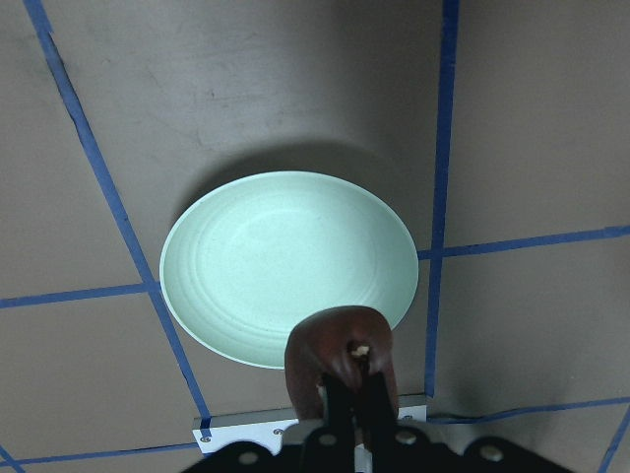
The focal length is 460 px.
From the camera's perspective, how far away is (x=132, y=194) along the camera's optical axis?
1.084 feet

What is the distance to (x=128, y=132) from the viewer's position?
303 mm

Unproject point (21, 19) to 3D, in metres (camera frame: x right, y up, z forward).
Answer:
(-0.172, 0.125, 0.260)

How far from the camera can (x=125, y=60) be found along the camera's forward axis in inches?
10.88

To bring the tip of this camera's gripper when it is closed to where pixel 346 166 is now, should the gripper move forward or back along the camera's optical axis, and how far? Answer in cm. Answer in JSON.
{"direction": "forward", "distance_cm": 16.6}

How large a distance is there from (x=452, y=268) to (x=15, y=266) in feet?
1.170

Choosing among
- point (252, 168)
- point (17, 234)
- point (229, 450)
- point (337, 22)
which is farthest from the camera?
point (17, 234)

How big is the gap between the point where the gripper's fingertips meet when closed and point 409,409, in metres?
0.353

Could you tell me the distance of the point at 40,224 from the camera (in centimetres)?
34.0

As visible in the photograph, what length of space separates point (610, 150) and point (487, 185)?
0.294 feet

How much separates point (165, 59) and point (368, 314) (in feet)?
0.696

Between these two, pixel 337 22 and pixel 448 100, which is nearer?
pixel 337 22

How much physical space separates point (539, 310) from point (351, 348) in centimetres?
34.3

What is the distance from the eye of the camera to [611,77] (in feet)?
0.978

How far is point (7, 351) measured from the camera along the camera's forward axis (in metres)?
0.417

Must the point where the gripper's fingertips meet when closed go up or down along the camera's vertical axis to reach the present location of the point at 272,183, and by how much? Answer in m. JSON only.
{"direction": "up", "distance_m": 0.095}

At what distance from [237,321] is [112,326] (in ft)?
0.369

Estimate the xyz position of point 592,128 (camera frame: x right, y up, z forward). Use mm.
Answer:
(192, 75, 319)

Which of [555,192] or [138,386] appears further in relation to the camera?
[138,386]

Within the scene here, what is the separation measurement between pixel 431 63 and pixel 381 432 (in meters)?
0.238

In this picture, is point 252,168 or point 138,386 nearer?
point 252,168

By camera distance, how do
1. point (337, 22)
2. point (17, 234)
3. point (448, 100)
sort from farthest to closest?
1. point (17, 234)
2. point (448, 100)
3. point (337, 22)

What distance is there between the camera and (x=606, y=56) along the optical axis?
0.951ft

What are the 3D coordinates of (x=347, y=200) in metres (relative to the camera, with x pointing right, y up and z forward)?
(0.021, 0.026, 0.336)

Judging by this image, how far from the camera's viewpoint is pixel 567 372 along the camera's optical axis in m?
0.479

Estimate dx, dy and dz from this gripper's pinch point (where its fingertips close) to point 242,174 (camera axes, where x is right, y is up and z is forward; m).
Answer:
(-0.067, 0.102, 0.165)

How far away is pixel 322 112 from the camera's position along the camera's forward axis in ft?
0.991
